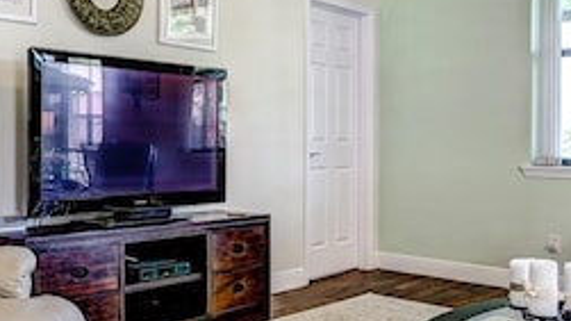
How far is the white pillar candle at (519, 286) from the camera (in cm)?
205.2
